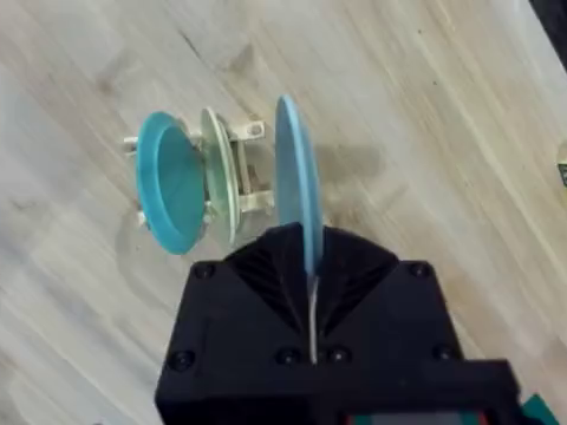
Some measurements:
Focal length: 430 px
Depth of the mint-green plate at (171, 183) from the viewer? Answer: 32.9 cm
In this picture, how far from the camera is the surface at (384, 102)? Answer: 43.6 cm
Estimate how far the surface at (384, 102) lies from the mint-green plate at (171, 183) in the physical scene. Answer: 23.4 cm
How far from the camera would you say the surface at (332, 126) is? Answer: 43.2 cm
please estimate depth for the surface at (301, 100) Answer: 42.2 cm
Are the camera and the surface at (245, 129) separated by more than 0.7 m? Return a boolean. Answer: false
